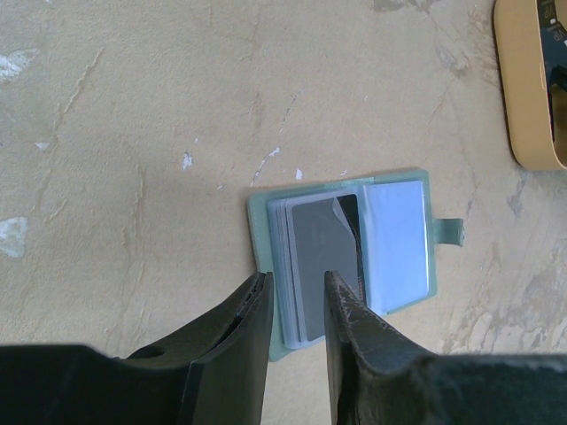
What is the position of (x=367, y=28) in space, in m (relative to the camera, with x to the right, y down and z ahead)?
(0.061, -0.133, 0.272)

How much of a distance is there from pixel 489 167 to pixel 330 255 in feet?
0.709

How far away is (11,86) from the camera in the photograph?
0.567ft

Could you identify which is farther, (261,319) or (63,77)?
(63,77)

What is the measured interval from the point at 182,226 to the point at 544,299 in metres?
0.427

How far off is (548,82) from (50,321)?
0.444 meters

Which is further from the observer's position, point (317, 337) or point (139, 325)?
point (317, 337)

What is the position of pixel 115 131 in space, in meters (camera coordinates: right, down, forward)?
(-0.081, -0.039, 0.193)

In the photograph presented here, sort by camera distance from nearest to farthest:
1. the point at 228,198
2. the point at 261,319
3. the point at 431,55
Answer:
the point at 261,319 → the point at 228,198 → the point at 431,55

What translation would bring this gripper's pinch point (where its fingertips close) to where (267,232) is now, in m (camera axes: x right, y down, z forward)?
(-0.015, -0.015, 0.078)

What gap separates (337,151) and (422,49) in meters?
0.126

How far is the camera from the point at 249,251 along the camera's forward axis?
0.229 meters

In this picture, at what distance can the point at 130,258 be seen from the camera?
198 mm

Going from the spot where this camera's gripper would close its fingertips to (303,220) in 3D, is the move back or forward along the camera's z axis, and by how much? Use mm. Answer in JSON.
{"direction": "forward", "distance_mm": 80}

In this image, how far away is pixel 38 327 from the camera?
17.9 centimetres

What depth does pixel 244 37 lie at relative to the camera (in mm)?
225

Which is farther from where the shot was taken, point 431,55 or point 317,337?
point 431,55

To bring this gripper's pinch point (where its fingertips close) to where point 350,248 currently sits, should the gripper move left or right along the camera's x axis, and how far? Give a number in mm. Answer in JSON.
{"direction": "right", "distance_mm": 39}

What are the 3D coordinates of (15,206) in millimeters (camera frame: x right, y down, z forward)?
(-115, -2, 174)

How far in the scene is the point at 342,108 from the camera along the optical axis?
262 millimetres

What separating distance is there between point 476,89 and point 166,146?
0.287 metres

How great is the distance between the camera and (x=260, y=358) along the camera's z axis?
10.7cm

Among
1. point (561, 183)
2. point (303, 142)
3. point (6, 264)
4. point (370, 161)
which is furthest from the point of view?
point (561, 183)

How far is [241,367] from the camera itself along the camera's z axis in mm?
83

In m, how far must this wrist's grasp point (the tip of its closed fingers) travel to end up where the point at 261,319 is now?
0.039

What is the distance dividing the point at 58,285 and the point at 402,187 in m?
0.220

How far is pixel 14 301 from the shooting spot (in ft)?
0.574
